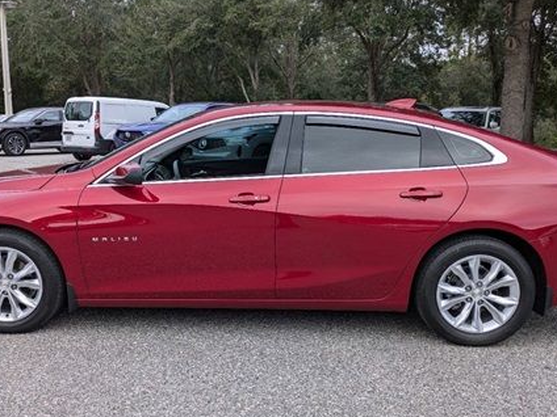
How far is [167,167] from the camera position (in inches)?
184

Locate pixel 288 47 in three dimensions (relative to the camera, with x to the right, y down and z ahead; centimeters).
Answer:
(49, -818, 3500)

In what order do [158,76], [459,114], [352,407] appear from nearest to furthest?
1. [352,407]
2. [459,114]
3. [158,76]

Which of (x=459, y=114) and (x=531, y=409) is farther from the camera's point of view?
(x=459, y=114)

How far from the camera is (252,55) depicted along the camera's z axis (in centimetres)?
3552

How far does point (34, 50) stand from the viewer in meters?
35.7

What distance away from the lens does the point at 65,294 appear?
14.9 ft

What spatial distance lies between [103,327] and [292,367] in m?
1.49

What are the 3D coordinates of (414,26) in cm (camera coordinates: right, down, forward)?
(472, -631, 2408)

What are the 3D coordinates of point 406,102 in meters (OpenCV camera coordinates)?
(1.36, -1.12, 7.31)

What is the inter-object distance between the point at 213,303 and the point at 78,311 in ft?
3.95

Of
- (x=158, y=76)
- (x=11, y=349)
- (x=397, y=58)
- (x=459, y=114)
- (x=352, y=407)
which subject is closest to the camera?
(x=352, y=407)

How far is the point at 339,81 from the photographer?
155ft

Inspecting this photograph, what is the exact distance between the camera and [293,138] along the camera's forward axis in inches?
179

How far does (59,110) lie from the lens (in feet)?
72.4

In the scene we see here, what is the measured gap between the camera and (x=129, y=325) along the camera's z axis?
4726mm

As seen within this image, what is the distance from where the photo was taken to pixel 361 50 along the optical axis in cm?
3484

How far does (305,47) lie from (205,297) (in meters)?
30.5

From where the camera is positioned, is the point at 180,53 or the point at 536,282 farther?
the point at 180,53

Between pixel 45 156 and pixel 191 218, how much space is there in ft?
59.5

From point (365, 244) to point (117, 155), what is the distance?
178 cm

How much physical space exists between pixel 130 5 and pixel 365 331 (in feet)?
115

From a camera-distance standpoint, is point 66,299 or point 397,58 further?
point 397,58
